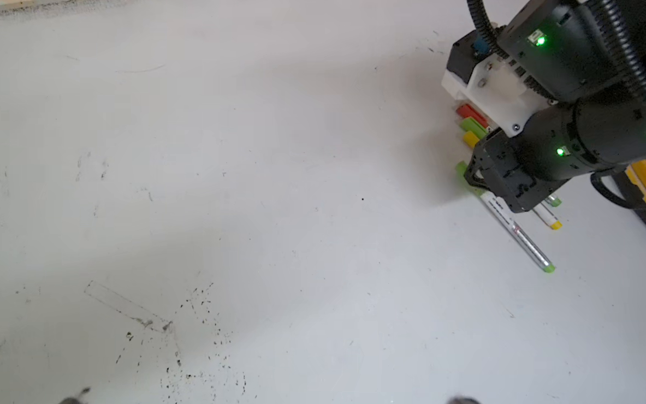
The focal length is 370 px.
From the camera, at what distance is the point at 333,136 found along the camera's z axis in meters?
0.448

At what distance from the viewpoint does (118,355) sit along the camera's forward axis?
0.290m

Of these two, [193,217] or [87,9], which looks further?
[87,9]

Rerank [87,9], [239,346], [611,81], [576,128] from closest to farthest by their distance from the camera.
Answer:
[611,81]
[576,128]
[239,346]
[87,9]

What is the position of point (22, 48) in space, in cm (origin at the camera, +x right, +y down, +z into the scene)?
(-37.3, -17.8, 40.7)

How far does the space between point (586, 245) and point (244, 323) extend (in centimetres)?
38.8

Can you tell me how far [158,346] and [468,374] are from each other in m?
0.283

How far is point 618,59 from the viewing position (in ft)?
0.747

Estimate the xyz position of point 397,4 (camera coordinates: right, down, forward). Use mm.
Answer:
(108, -282, 591)

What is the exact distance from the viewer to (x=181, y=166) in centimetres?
38.4

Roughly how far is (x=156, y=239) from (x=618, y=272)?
49.5 centimetres

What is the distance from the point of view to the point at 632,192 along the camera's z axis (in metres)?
0.495

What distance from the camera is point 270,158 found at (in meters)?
0.414

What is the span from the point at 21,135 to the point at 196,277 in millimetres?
249

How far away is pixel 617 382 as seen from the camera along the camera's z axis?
0.388m

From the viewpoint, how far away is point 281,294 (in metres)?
0.348

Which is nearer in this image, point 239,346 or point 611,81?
point 611,81

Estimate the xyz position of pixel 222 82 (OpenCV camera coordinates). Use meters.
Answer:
(-0.129, -0.141, 0.450)

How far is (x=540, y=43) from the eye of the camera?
0.250 m

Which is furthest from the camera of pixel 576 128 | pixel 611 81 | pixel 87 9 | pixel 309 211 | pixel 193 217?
pixel 87 9

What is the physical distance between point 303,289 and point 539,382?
23.3 cm

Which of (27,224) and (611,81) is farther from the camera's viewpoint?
(27,224)

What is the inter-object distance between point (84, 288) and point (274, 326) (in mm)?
178
